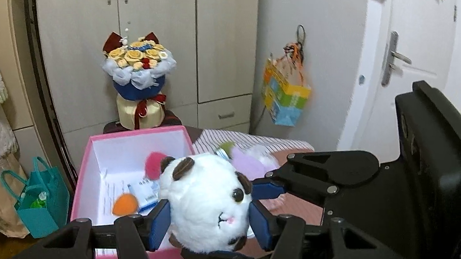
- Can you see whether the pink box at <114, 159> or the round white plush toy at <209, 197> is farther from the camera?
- the pink box
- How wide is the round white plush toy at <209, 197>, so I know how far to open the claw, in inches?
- 2.0 inches
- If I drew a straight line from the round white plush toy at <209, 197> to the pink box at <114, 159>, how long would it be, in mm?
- 408 millimeters
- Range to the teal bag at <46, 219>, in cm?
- 79.9 centimeters
